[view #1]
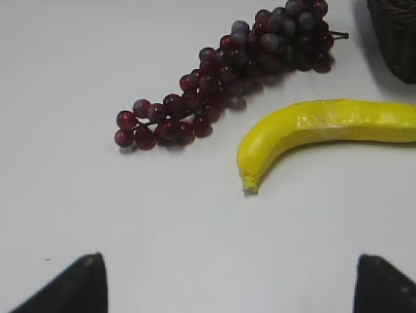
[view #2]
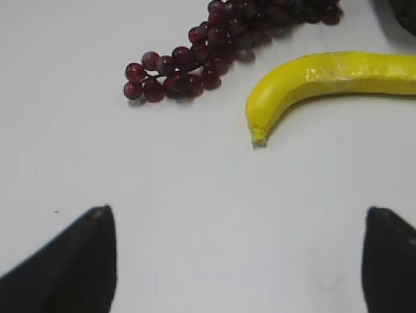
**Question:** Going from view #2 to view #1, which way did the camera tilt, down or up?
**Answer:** up

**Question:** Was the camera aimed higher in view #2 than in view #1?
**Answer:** no

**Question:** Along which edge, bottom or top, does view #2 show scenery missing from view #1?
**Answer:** bottom

